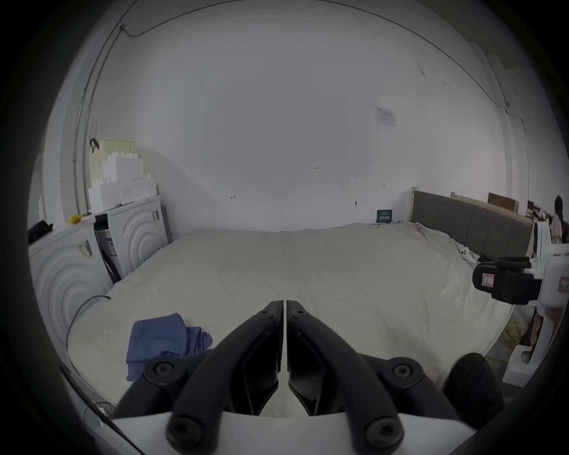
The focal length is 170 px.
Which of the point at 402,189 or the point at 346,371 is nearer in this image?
the point at 346,371

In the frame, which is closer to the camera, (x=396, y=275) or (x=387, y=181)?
(x=396, y=275)

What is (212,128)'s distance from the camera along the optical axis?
106.5 centimetres

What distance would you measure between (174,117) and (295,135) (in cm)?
102.5

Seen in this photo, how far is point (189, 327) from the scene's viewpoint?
36.0 centimetres

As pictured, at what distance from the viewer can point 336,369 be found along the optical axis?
0.044 meters

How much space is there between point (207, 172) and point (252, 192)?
0.396m

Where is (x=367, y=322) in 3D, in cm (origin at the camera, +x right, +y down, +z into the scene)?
(24.2, 27.6, 40.4)

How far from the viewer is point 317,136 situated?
1.144 meters

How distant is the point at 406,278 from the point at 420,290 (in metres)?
0.094

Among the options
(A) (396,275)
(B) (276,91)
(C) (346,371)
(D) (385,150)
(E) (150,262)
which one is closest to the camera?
(C) (346,371)

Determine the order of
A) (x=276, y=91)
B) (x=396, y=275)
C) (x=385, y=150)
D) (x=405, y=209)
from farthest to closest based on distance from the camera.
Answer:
(x=405, y=209)
(x=385, y=150)
(x=276, y=91)
(x=396, y=275)

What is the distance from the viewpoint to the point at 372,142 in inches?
46.16

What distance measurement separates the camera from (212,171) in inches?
45.93

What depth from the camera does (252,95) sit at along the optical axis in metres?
1.009

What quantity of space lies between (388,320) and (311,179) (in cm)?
107.0

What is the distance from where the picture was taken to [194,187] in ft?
3.913

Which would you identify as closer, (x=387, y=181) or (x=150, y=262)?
(x=150, y=262)

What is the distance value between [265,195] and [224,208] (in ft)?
1.133

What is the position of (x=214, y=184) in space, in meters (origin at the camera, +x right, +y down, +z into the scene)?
(-0.545, -0.335, 1.198)

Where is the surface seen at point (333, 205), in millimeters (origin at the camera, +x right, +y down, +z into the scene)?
(388, -179, 1305)

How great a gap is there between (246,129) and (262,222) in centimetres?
72.7

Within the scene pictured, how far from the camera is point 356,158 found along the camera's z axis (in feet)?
3.959
